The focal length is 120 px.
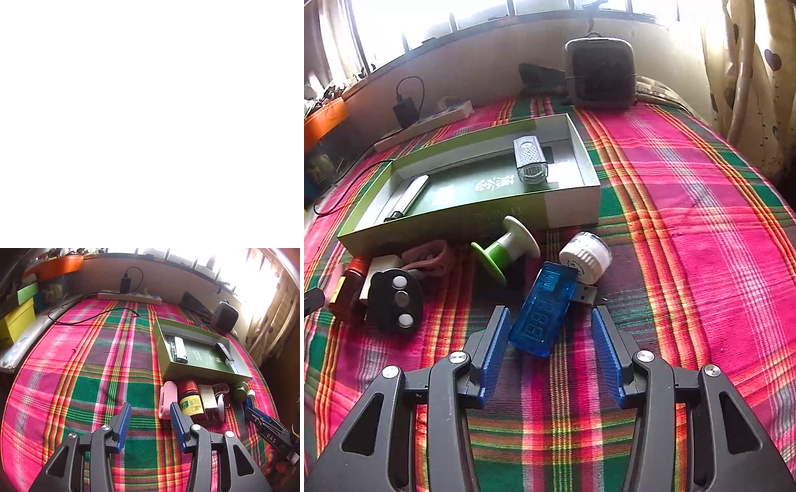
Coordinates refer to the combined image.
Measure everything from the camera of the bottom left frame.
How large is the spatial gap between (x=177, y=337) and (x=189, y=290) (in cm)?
38.8

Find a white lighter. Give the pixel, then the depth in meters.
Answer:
[181,349], 0.219 meters

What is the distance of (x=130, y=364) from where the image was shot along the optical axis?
0.182 metres

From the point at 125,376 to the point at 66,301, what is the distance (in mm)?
460

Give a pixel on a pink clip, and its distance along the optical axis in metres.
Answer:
[167,400], 0.133 metres

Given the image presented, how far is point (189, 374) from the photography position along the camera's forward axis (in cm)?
16.7

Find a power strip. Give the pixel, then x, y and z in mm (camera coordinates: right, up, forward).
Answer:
(129, 296), at (-77, 302, 366)

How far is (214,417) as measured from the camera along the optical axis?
15.6cm

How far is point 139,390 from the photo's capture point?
0.158 m

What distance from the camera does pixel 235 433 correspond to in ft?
0.475

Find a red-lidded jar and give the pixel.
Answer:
[191, 400]

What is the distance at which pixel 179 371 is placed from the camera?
0.529 feet

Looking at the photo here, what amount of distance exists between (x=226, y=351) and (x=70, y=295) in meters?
0.643

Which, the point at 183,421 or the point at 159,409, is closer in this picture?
the point at 183,421

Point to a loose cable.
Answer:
[90, 317]

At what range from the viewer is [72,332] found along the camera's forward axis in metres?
0.201

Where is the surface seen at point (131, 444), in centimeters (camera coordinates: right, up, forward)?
(-2.1, -7.7, 11.3)

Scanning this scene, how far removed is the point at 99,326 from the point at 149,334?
4.59 inches

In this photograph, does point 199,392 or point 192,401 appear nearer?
point 192,401

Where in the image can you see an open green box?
(197,375)

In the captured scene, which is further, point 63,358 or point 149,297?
point 149,297

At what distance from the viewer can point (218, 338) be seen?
284 millimetres

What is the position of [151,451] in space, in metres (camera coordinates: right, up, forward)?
(0.002, -0.087, 0.113)
